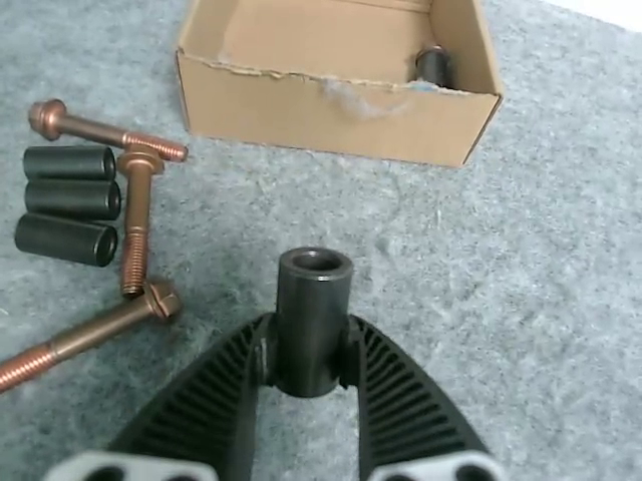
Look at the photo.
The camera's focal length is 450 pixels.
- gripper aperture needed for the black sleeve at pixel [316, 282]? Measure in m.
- About 0.018 meters
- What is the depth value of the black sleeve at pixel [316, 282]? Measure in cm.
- About 11.3 centimeters
